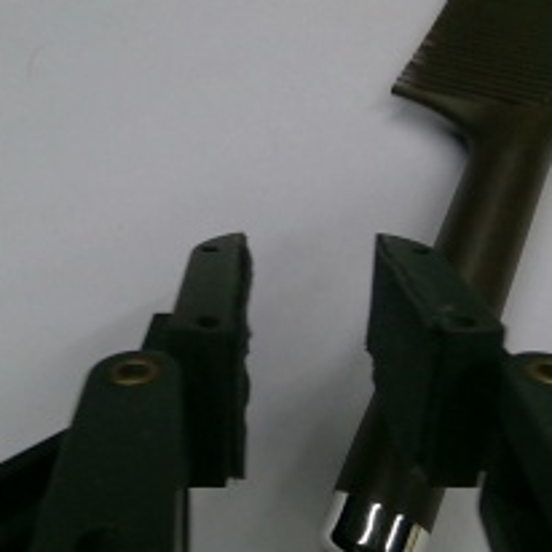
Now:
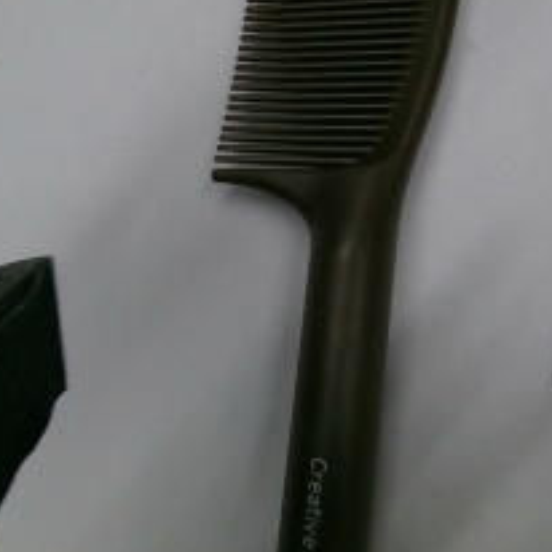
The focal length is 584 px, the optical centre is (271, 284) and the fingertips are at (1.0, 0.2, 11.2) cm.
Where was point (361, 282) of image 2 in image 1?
[513, 185]
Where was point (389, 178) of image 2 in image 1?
out of view
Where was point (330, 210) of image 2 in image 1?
[494, 135]
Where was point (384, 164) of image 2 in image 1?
out of view
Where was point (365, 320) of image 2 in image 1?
[510, 210]
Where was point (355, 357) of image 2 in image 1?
[494, 232]
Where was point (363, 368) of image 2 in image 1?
[501, 241]
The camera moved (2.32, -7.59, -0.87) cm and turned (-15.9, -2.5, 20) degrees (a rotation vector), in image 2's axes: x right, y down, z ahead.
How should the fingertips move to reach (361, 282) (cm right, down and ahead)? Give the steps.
Match in image 1: (513, 185)
Lens distortion: small
With the camera's turn undone = (513, 185) rotated by (15.9, 2.5, -20) degrees = (487, -92)
Disparity in y = -92 − 282 = -374 px
Pixels from centre = -92 − 284 = -376 px
Depth = (focal length × move down − pixels from centre × move ahead) ÷ disparity = (584 × (-7.59) − (-376) × (-0.87)) ÷ (-374) = (-4432.56 − 327.12) ÷ (-374) = -4759.68 ÷ (-374) = 12.7 cm
Right of the camera = (x − centre x) × depth ÷ focal length = (361 − 271) × 12.7 ÷ 584 = 2.0 cm
Down from the camera = (y − centre y) × depth ÷ focal length = (282 − 284) × 12.7 ÷ 584 = 0.0 cm
Offset = (right, down, depth) − fingertips = (2.0, 0.0, 12.7) − (1.0, 0.2, 11.2) = (1.0, -0.2, 1.5) cm
Between the fingers? no
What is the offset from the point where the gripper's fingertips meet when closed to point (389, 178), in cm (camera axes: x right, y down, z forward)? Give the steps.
Match in image 1: out of view, so can't triangulate
Estimated depth ≈ 13.0 cm
Right of the camera = (x − centre x) × depth ÷ focal length = (389 − 271) × 13.0 ÷ 584 = 2.6 cm
Down from the camera = (y − centre y) × depth ÷ focal length = (178 − 284) × 13.0 ÷ 584 = -2.4 cm
Offset = (right, down, depth) − fingertips = (2.6, -2.4, 13.0) − (1.0, 0.2, 11.2) = (1.6, -2.6, 1.8) cm
Between the fingers? no
